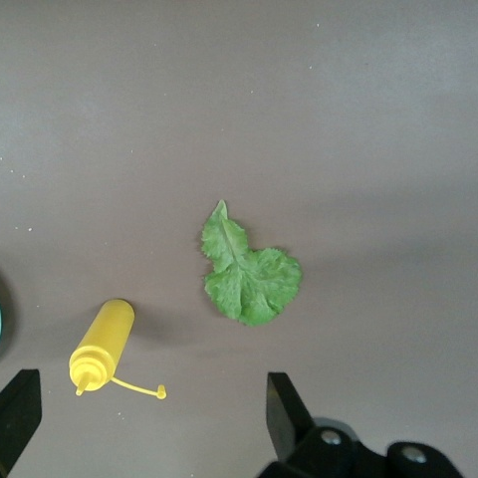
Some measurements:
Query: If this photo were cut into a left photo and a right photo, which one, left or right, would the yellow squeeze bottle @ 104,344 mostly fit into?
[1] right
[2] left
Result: [2]
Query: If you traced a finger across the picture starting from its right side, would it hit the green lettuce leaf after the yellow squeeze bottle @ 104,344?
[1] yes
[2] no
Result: [2]
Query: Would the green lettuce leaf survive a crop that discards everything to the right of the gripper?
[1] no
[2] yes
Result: [1]
